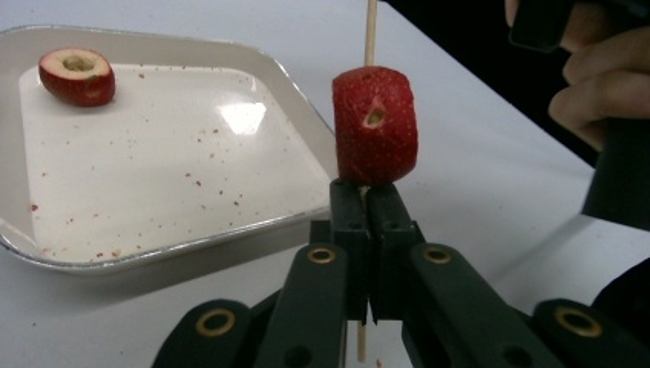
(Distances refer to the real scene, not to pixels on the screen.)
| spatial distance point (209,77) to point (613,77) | 20.9 centimeters |
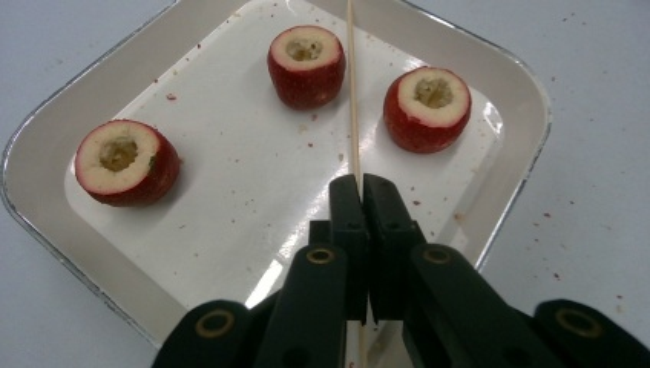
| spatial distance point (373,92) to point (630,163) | 10.6 centimeters |
